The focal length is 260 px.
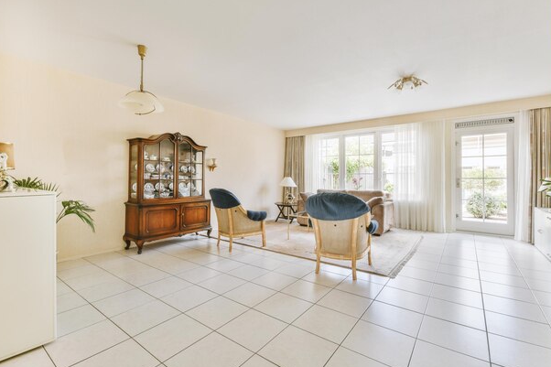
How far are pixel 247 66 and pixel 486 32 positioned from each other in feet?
8.41

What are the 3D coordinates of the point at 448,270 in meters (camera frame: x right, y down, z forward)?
(2.16, 1.08, 3.23)

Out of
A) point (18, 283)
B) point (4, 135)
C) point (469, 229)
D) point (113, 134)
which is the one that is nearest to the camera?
point (18, 283)

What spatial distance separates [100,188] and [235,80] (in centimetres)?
258

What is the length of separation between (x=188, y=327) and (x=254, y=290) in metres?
0.80

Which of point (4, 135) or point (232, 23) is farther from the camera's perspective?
point (4, 135)

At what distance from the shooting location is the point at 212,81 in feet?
12.7

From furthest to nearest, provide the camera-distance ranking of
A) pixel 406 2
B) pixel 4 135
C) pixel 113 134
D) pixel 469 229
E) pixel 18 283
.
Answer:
pixel 469 229 > pixel 113 134 > pixel 4 135 > pixel 406 2 > pixel 18 283

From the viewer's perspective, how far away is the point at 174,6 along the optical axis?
2.19 m

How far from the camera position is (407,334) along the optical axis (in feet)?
6.22

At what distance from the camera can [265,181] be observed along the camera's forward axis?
6.94 m

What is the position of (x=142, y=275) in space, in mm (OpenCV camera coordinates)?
(-1538, 1065, 2969)

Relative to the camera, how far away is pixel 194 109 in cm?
510

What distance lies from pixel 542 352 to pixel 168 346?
246cm

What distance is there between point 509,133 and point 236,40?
17.7ft

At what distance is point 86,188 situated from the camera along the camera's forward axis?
3.68 meters

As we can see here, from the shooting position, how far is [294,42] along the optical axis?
8.99 ft

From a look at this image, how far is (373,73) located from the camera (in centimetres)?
352

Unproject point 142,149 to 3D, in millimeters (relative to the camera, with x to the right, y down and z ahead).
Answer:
(-2057, -524, 3957)

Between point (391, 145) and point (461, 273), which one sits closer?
point (461, 273)

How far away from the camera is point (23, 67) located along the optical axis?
123 inches

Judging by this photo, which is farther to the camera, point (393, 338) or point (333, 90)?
point (333, 90)

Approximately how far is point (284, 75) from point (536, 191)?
4.79 m
